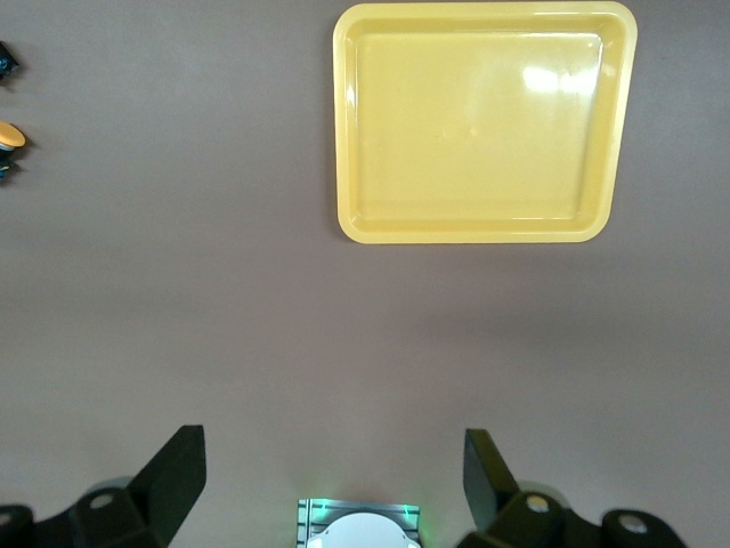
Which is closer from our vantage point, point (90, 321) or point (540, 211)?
point (540, 211)

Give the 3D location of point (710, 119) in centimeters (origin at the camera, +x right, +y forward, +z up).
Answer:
(41.6, 53.1, 19.0)

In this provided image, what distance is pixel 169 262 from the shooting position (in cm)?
58.7

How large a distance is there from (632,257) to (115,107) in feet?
2.24

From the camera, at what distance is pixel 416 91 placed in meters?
0.52

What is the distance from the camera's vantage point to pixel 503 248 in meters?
0.58

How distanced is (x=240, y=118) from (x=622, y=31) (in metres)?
0.45

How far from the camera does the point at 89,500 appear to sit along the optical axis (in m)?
0.10

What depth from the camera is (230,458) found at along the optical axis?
68.2 centimetres

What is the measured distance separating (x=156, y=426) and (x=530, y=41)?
0.73 meters

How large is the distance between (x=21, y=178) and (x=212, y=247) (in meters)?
0.25

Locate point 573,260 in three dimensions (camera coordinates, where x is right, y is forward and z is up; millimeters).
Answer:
(273, 585, 20)

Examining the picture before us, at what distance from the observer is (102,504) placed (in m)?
0.10

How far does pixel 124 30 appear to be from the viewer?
0.50 metres

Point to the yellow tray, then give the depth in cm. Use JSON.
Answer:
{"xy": [484, 233], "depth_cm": 55.3}

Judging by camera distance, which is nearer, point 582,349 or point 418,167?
point 418,167

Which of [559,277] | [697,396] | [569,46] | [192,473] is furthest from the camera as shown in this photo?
[697,396]

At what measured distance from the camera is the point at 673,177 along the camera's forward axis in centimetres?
55.3
